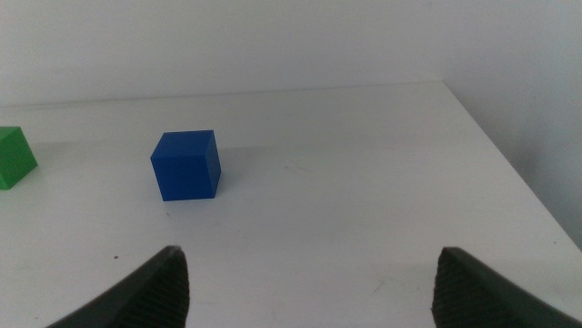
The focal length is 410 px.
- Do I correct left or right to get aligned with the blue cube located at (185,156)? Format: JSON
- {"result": "left"}
